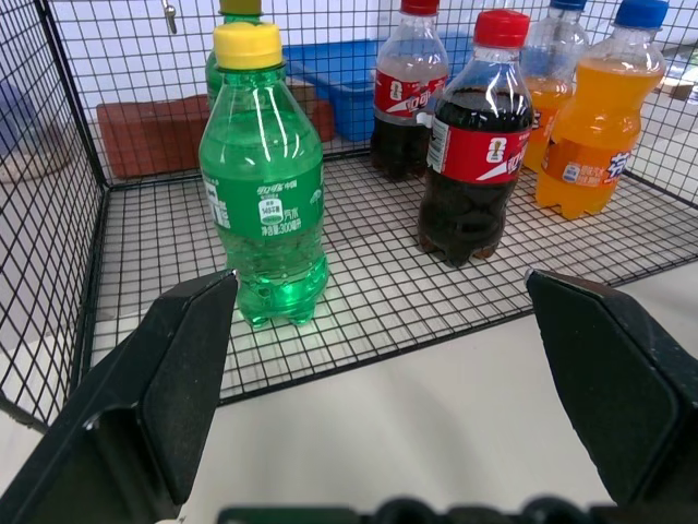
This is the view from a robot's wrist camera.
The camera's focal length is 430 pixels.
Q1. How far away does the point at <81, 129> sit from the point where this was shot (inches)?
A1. 14.9 inches

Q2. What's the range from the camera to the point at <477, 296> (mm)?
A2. 305 millimetres

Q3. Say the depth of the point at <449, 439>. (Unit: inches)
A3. 8.5 inches

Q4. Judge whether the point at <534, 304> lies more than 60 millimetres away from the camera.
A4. Yep

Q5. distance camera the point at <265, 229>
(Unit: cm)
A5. 22.2 centimetres

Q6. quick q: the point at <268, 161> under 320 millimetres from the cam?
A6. Yep

